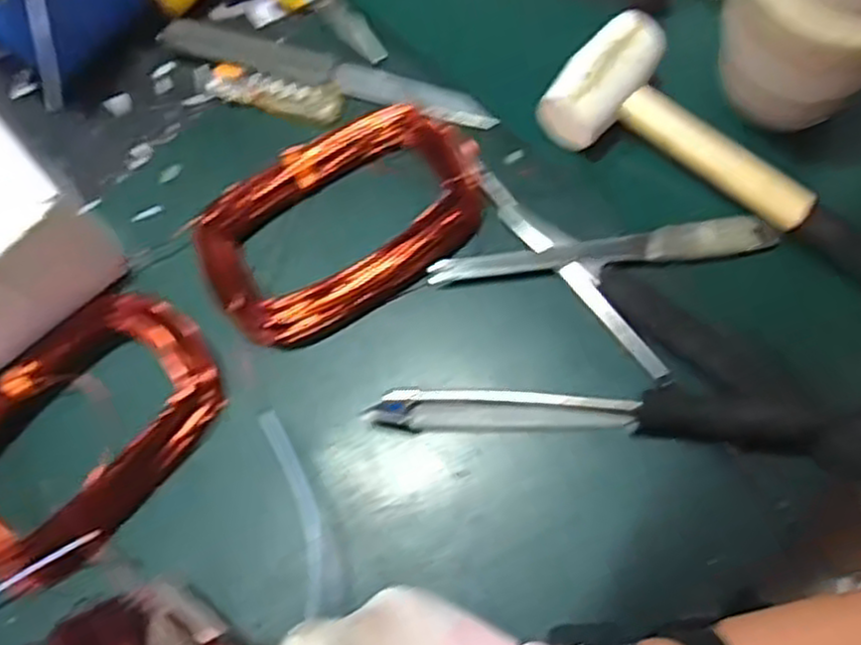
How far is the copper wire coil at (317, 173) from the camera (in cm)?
46.6
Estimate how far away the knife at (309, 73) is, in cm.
50.6
